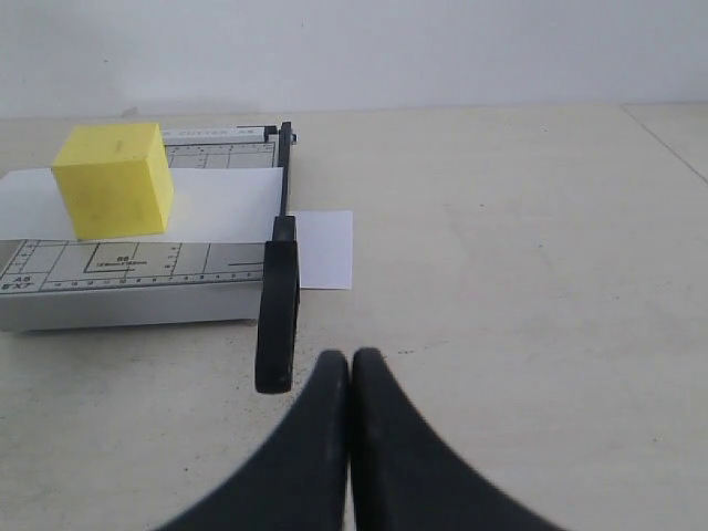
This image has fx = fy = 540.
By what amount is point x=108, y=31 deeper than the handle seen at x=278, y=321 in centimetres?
32.5 centimetres
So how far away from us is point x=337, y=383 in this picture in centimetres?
9.8 centimetres
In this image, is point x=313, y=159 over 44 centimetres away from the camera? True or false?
true
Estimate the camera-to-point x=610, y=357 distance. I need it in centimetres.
34.8 centimetres
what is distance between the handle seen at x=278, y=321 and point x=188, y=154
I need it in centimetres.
27.5 centimetres
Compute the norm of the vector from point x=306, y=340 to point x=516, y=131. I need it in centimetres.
38.1 centimetres
